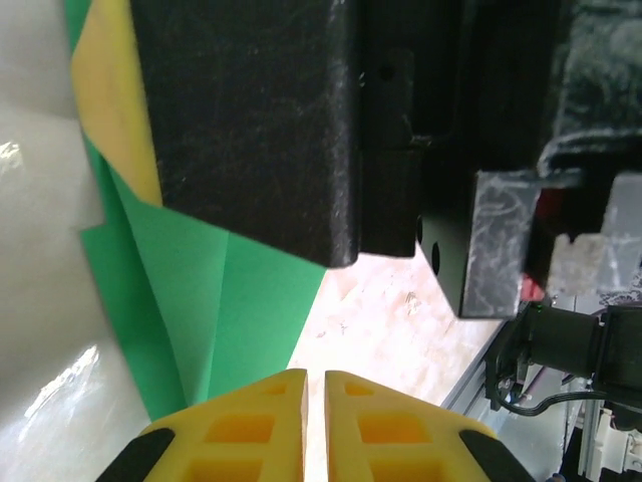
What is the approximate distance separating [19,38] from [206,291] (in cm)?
7.6

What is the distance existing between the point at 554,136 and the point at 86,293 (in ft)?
0.346

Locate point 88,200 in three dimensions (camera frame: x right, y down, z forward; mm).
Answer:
(-56, -11, 98)

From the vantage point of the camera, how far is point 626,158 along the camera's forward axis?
0.044 m

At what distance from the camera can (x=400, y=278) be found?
0.719ft

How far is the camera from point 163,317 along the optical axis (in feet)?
0.375

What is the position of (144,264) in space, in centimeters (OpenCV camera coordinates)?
(-4.6, 0.5, 10.6)

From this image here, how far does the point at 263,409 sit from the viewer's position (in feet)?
0.234

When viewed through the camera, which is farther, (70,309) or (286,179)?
(70,309)

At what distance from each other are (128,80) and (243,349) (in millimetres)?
103

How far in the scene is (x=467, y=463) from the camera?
0.055 m

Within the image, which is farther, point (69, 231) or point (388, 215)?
point (69, 231)

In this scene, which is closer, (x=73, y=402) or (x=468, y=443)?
(x=468, y=443)

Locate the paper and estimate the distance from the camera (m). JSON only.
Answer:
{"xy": [201, 301], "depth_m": 0.121}

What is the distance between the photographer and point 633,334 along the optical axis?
0.325m

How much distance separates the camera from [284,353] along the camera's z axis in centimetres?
15.5

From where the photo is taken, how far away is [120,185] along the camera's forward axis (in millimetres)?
101
